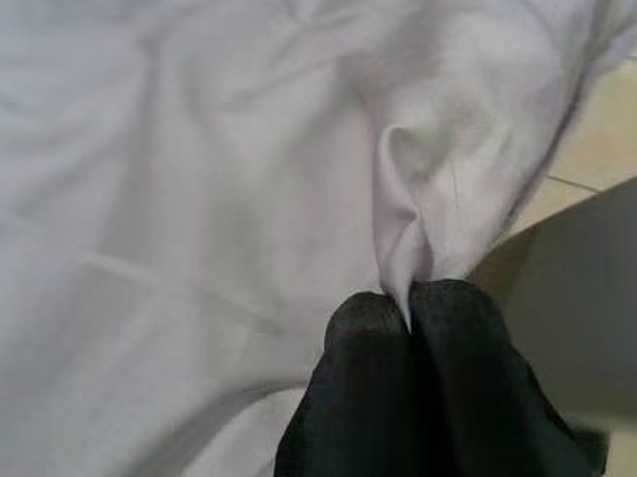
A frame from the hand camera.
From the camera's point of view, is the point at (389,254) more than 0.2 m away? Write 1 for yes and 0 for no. 0
